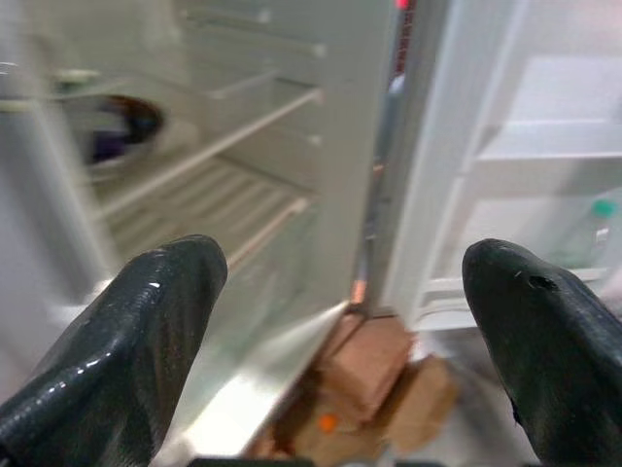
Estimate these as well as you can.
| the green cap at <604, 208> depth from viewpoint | 0.60 meters |
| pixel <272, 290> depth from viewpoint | 0.74 meters |
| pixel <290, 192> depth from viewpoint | 0.64 meters |
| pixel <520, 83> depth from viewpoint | 0.47 meters |
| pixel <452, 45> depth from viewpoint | 0.38 meters |
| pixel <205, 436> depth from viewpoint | 0.57 meters |
